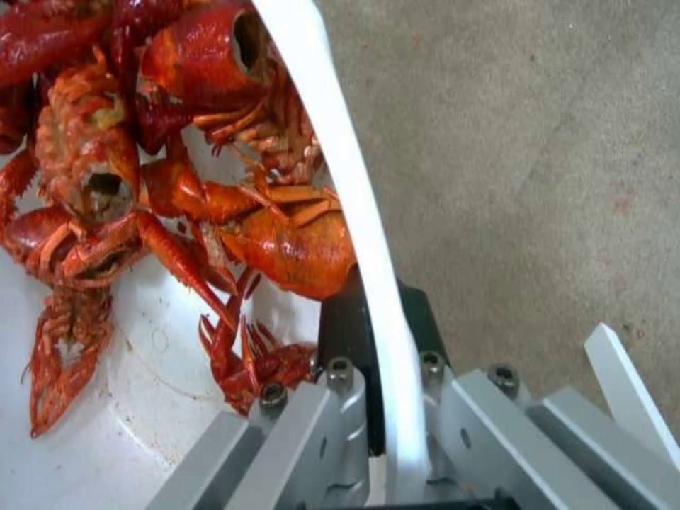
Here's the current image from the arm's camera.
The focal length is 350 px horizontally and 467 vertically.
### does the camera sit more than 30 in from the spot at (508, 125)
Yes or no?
no

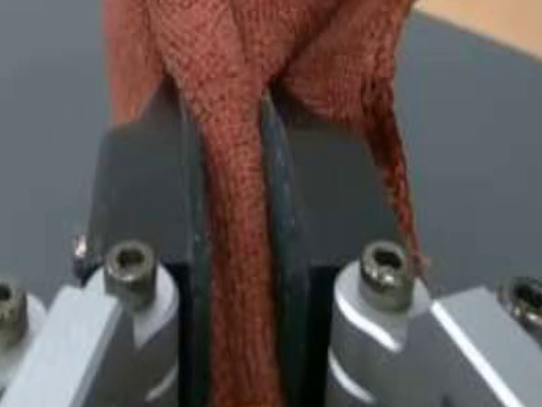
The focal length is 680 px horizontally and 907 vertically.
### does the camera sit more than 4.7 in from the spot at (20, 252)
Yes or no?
yes

